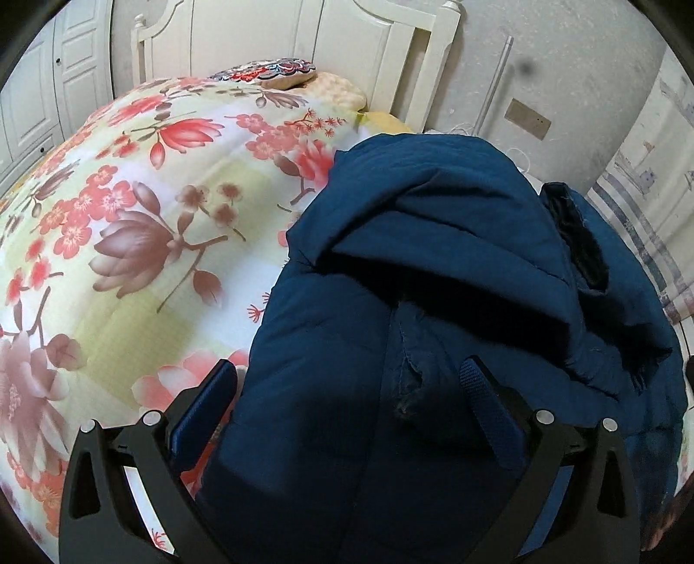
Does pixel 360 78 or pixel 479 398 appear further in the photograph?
pixel 360 78

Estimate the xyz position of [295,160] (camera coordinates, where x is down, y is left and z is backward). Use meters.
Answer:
(-0.104, 0.044, -0.200)

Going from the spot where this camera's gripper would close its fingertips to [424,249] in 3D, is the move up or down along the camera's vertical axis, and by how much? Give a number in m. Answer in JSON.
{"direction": "up", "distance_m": 0.050}

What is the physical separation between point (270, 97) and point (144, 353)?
0.843 ft

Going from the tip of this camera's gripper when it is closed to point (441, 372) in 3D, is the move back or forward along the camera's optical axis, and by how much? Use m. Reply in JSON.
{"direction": "back", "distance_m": 0.023}

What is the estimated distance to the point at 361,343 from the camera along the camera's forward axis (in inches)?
4.62

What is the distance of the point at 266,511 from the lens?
6.8 cm

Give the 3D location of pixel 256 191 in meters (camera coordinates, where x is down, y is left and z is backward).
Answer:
(-0.065, 0.063, -0.167)

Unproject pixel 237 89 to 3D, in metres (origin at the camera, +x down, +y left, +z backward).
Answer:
(-0.216, 0.122, -0.214)

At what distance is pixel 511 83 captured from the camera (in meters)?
0.586

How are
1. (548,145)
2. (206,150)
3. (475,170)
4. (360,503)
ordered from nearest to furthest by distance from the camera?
(360,503) → (475,170) → (206,150) → (548,145)

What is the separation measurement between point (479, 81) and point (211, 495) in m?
1.080

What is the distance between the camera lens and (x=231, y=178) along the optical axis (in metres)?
0.159

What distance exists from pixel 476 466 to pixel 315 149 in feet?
0.848

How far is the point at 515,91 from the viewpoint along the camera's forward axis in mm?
604

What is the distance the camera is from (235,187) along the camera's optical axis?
158mm

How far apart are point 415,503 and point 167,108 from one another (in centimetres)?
33.2

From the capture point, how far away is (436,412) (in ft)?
0.321

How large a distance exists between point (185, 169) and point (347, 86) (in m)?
0.800

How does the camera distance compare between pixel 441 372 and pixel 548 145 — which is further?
pixel 548 145

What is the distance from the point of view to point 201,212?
0.139 metres

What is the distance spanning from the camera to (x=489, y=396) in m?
0.082

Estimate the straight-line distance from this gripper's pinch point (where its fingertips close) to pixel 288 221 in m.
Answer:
0.101

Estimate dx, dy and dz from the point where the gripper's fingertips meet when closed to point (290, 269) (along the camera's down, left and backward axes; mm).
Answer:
(-44, 31, -8)

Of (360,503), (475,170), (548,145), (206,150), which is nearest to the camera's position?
(360,503)

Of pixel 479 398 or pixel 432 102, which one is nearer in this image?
pixel 479 398

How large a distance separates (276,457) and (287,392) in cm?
2.7
